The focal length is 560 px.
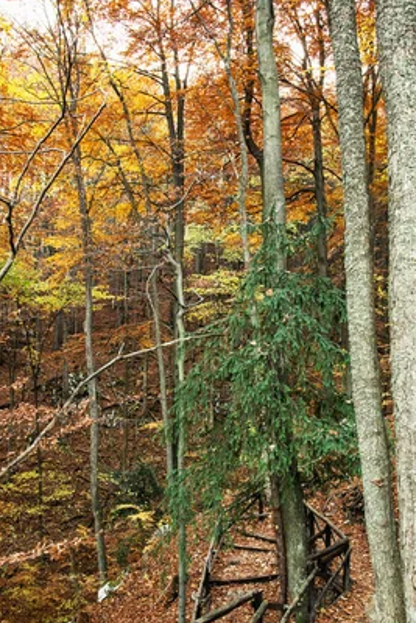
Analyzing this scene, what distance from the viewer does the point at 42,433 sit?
4779mm

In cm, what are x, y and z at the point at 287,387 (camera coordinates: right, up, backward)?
(97, -92, -671)

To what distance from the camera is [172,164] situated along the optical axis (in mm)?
12627

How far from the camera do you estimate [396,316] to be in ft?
13.5

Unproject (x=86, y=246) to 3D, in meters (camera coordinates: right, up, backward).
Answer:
(-2.67, 1.40, -12.56)

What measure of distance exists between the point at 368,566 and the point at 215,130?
9290 millimetres

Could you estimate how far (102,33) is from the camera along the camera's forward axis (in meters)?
12.1

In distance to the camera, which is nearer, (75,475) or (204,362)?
(204,362)

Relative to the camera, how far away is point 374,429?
183 inches

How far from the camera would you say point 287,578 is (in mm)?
7345

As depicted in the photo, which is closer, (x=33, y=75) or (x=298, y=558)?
(x=298, y=558)

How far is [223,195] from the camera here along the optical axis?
12.7 m

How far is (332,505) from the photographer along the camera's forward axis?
1162 cm

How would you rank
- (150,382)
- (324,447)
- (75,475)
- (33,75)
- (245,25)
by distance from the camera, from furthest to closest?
(150,382) > (75,475) > (33,75) > (245,25) > (324,447)

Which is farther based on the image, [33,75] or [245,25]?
[33,75]

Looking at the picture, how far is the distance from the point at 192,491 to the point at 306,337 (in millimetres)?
2569

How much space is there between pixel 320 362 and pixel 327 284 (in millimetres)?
1068

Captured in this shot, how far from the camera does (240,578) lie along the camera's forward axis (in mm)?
8836

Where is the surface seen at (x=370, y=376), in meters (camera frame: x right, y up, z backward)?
(1.41, -0.57, -4.79)

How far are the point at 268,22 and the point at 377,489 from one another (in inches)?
264

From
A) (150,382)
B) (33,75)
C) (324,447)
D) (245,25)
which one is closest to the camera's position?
(324,447)

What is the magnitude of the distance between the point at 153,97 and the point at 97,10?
6.30 feet

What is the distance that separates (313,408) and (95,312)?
67.1ft
